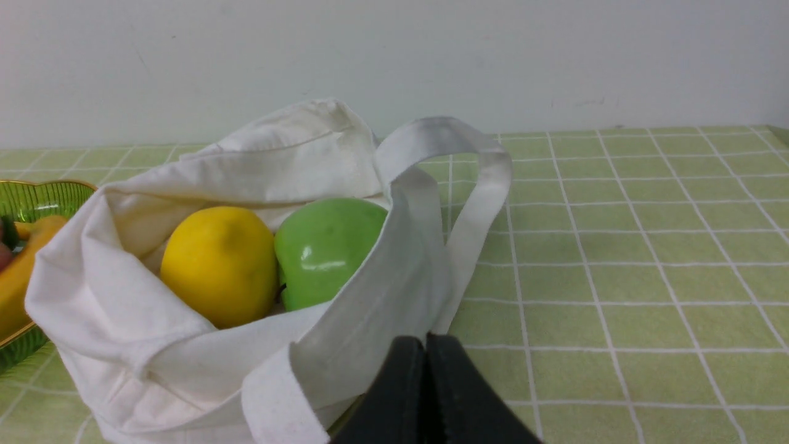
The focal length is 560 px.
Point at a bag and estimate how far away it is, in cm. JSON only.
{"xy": [346, 333], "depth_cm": 25.8}
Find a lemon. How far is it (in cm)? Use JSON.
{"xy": [219, 265], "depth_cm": 29.7}
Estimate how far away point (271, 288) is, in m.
0.322
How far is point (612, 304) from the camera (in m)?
0.364
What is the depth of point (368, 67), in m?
0.558
